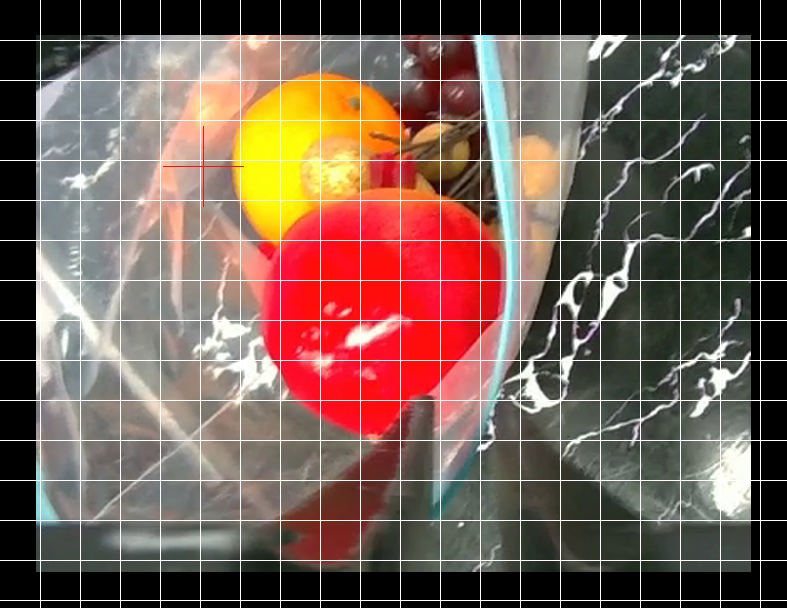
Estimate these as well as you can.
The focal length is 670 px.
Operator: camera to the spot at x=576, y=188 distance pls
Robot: about 33.5 cm
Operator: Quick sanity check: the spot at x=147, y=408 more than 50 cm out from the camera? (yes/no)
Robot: no
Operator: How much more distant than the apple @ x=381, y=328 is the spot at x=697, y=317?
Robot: about 13.0 cm
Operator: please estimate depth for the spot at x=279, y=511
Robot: about 38.8 cm
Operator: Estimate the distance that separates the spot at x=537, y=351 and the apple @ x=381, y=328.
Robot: about 18.0 cm
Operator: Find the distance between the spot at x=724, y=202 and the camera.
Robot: about 30.4 cm
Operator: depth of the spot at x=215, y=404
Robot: about 41.5 cm
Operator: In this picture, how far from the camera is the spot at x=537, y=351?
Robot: about 33.5 cm
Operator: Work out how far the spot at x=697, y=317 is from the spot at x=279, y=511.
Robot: about 25.3 cm
